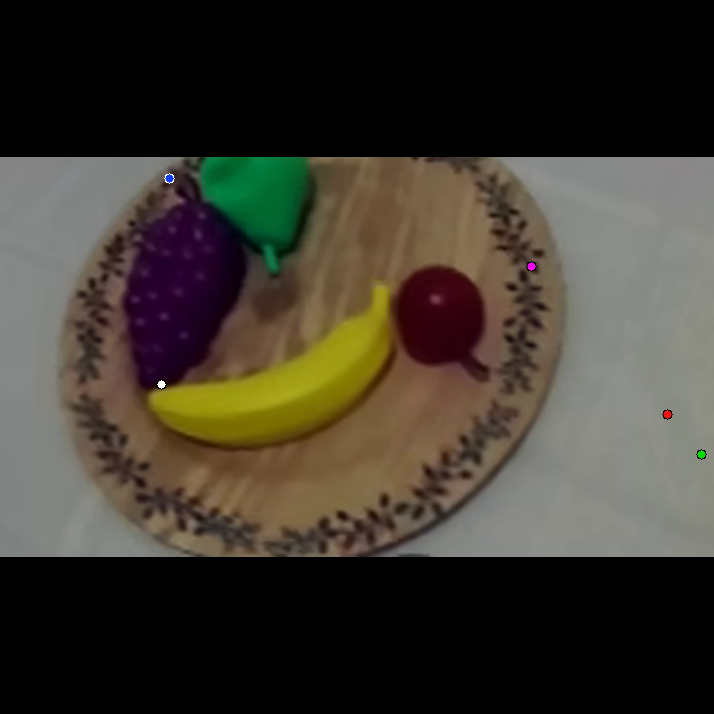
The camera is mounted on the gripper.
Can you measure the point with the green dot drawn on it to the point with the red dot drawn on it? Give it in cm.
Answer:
2.9
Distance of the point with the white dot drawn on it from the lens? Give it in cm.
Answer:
43.7
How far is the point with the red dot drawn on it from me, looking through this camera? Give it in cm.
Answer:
39.6
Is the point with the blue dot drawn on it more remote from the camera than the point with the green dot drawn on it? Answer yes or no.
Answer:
Yes
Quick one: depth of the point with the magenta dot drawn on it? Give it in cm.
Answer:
43.6
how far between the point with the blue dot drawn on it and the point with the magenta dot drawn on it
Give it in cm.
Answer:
25.7
